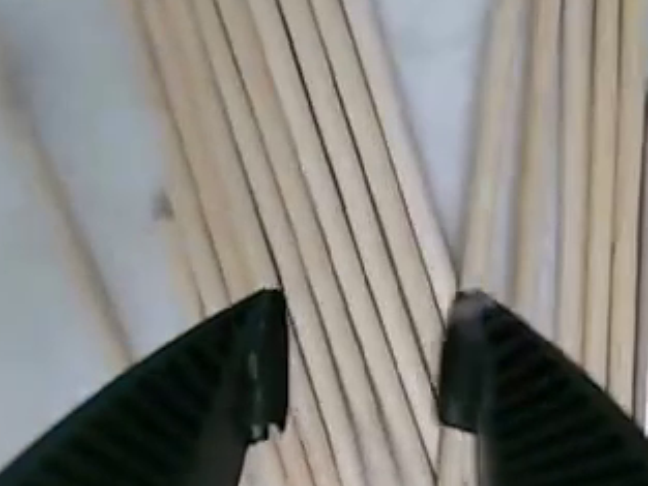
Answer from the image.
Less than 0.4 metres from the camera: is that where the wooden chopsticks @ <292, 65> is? yes
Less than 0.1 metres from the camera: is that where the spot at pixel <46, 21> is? no
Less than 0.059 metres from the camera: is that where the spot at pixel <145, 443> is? no
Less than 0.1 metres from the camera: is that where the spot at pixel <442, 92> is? no
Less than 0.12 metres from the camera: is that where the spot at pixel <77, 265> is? no
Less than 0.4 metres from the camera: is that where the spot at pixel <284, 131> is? yes
